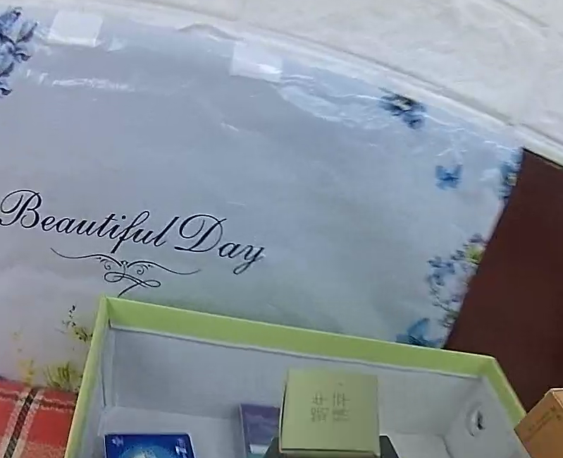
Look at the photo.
What distance is point 201,343 from the camera at? I need it in m.

~0.319 m

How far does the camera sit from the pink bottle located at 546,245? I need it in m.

Not in frame

